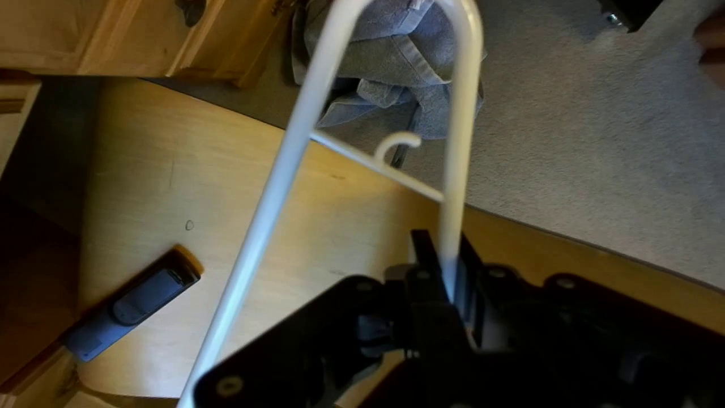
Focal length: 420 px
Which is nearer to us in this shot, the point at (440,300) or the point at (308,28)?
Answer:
the point at (440,300)
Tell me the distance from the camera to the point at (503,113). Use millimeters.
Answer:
about 885 mm
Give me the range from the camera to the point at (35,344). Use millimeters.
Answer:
about 670 mm
